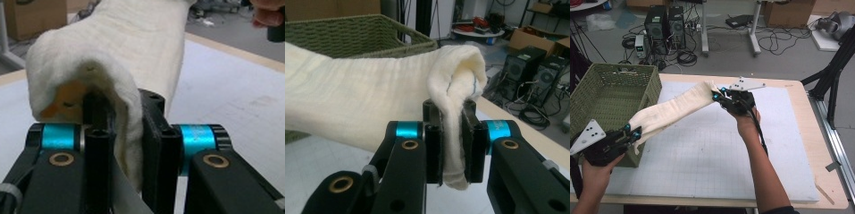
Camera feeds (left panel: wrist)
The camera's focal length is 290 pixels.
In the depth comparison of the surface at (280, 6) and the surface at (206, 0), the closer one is the surface at (280, 6).
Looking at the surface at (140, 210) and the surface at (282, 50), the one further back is the surface at (282, 50).
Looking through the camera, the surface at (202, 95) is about 50.6 centimeters away.
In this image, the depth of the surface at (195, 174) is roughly 7.3 centimeters.
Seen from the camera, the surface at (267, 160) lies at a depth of 38.2 centimeters.
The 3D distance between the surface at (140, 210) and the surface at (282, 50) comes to 286.3 centimeters.
